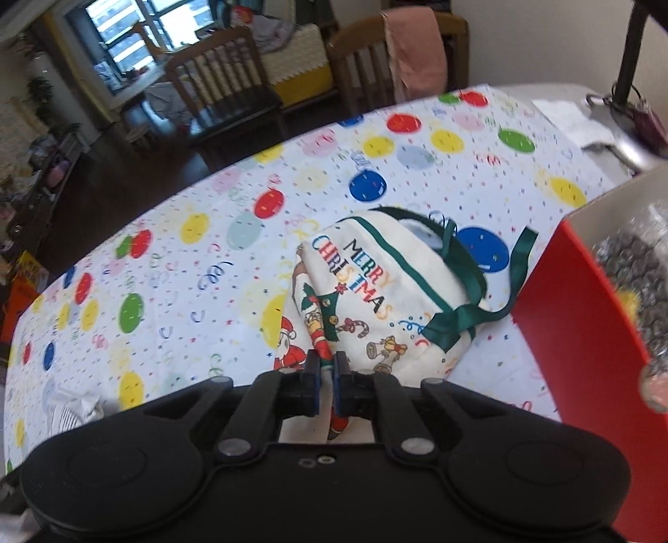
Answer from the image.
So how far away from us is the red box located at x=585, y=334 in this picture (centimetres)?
Roughly 12.0 cm.
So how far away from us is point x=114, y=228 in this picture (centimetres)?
Roughly 172.0 cm.
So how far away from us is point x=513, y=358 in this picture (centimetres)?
Roughly 18.9 cm.
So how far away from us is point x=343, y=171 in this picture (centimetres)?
Roughly 31.6 cm.
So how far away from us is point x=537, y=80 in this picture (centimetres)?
Roughly 49.2 cm.
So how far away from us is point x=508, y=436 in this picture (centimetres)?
Roughly 5.8 cm.
